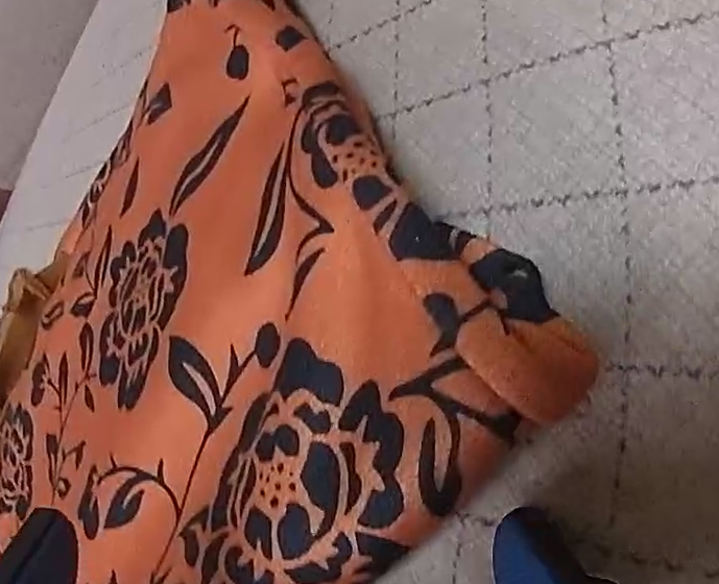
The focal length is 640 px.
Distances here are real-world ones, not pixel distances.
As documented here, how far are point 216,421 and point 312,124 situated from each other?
83 millimetres

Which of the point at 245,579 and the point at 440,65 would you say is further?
the point at 440,65

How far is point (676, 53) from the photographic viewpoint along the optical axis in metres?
0.114

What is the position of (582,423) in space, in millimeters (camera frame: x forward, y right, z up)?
(117, 43, -24)

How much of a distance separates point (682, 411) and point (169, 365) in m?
0.143

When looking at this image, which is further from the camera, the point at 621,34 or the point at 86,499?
the point at 86,499

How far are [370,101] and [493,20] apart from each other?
0.047m

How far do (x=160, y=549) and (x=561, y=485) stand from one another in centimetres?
12.3

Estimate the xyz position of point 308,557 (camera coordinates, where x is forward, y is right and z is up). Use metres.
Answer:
(0.128, -0.010, -0.056)

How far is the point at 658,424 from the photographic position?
10.5 cm

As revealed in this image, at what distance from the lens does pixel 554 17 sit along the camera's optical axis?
0.140 metres

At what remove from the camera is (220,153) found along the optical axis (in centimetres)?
19.7

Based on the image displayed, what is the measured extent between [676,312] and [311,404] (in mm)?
77

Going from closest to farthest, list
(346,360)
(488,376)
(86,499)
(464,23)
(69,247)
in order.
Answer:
(488,376), (346,360), (464,23), (86,499), (69,247)

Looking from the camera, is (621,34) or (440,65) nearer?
(621,34)

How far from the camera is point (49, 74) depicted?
1.864 feet

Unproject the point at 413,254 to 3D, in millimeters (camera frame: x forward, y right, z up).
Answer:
(123, 10, 7)

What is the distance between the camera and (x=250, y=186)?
17.8 cm

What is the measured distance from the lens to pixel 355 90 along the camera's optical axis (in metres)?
0.195

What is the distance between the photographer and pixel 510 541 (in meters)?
0.104

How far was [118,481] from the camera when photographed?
0.200 m

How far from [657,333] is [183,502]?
0.455 feet

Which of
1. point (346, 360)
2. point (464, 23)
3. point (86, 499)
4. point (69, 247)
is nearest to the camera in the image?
point (346, 360)
